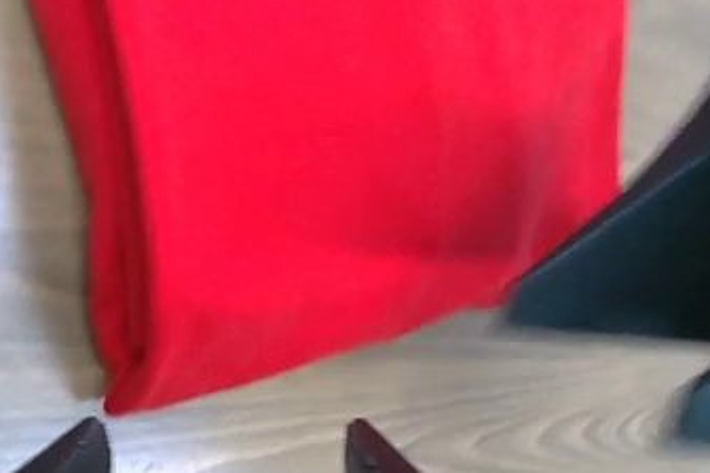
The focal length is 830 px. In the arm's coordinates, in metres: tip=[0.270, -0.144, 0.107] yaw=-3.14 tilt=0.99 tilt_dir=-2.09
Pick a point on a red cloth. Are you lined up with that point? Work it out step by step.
Red cloth: pixel (332, 34)
Where the gripper would land if lowered straight down: (23, 387)
Gap right in the picture ≈ 0.097 m
Gap up in the picture ≈ 0.107 m
Picture right, in the arm's axes = (cos(yaw), sin(yaw)) = (cos(-3.14), sin(-3.14)) = (-1.000, -0.002)
Picture up, in the arm's axes = (-sin(yaw), cos(yaw)) = (0.002, -1.000)
Move = gap right × picture right + gap up × picture up = 0.097 × (-1.000, -0.002) + 0.107 × (0.002, -1.000) = (-0.097, -0.107) m
Goal = tip + move = (0.270, -0.144) + (-0.097, -0.107) = (0.173, -0.251) m
Length of the move = √((-0.097)² + (-0.107)²) = 0.144 m
Lined up (within 0.02 m)? 0.144 ≥ 0.02, so no
